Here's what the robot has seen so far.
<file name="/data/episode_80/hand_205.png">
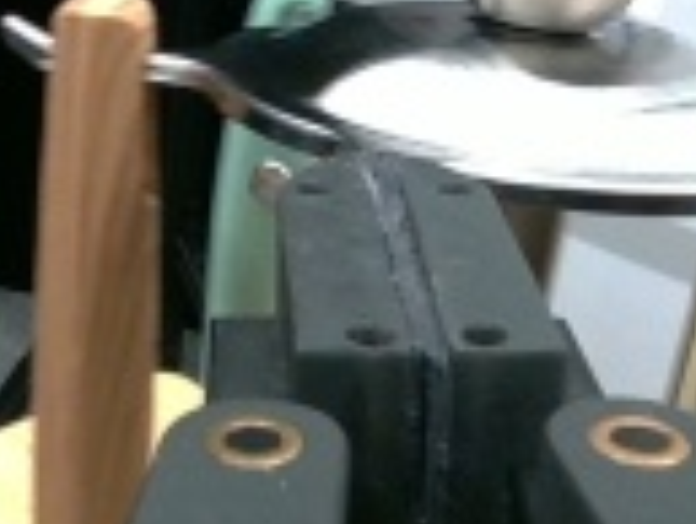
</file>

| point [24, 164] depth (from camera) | 184.1 cm |
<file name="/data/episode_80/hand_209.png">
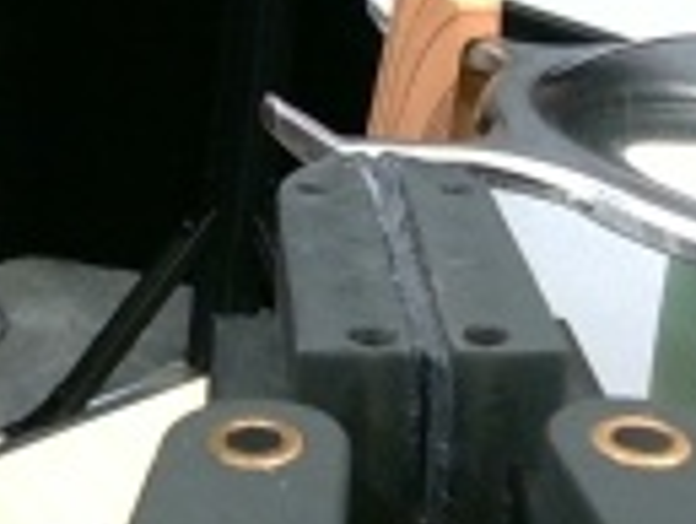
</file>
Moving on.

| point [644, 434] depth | 7.4 cm |
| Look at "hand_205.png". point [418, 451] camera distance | 8.2 cm |
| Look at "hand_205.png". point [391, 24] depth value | 16.0 cm |
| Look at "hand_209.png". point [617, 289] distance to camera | 167.2 cm |
